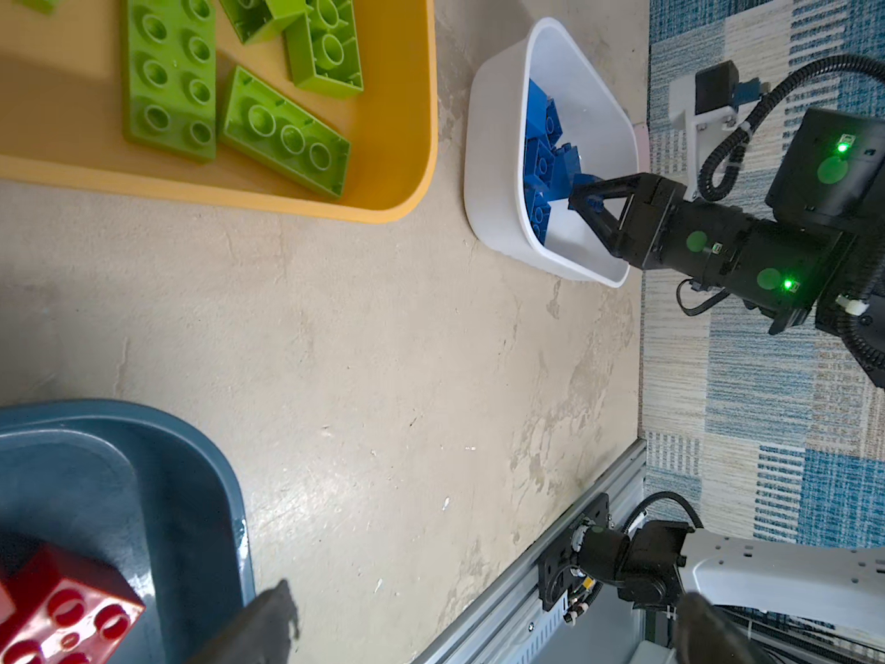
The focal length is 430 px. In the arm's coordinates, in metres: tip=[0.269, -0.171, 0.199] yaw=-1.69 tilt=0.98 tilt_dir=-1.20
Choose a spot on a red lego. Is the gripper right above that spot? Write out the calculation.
Red lego: at (46, 650)
Where the gripper would land: (252, 501)
Gap right in the image ≈ -0.055 m
Gap up in the image ≈ -0.039 m
Image right, in the arm's axes = (cos(yaw), sin(yaw)) = (cos(-1.69), sin(-1.69)) = (-0.119, -0.993)
Image up, in the arm's axes = (-sin(yaw), cos(yaw)) = (0.993, -0.119)
Move = gap right · image right + gap up · image up = -0.055 · (-0.119, -0.993) + (-0.039) · (0.993, -0.119) = (-0.032, 0.059) m
Target = tip + move = (0.269, -0.171) + (-0.032, 0.059) = (0.237, -0.112) m
Distance to move = √((-0.032)² + 0.059²) = 0.067 m
Lined up (within 0.02 m)? 0.067 ≥ 0.02, so no
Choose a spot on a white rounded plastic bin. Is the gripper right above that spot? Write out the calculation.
White rounded plastic bin: at (544, 59)
Where the gripper would land: (252, 501)
Gap right in the image ≈ 0.243 m
Gap up in the image ≈ 0.272 m
Image right, in the arm's axes = (cos(yaw), sin(yaw)) = (cos(-1.69), sin(-1.69)) = (-0.119, -0.993)
Image up, in the arm's axes = (-sin(yaw), cos(yaw)) = (0.993, -0.119)
Move = gap right · image right + gap up · image up = 0.243 · (-0.119, -0.993) + 0.272 · (0.993, -0.119) = (0.241, -0.274) m
Target = tip + move = (0.269, -0.171) + (0.241, -0.274) = (0.510, -0.445) m
Distance to move = √(0.241² + (-0.274)²) = 0.365 m
Lined up (within 0.02 m)? 0.365 ≥ 0.02, so no
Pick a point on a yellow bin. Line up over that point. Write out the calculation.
Yellow bin: at (7, 78)
Where the gripper would land: (252, 501)
Gap right in the image ≈ -0.051 m
Gap up in the image ≈ 0.144 m
Image right, in the arm's axes = (cos(yaw), sin(yaw)) = (cos(-1.69), sin(-1.69)) = (-0.119, -0.993)
Image up, in the arm's axes = (-sin(yaw), cos(yaw)) = (0.993, -0.119)
Move = gap right · image right + gap up · image up = -0.051 · (-0.119, -0.993) + 0.144 · (0.993, -0.119) = (0.149, 0.034) m
Target = tip + move = (0.269, -0.171) + (0.149, 0.034) = (0.418, -0.137) m
Distance to move = √(0.149² + 0.034²) = 0.153 m
Lined up to begin with (within 0.02 m)? 0.153 ≥ 0.02, so no
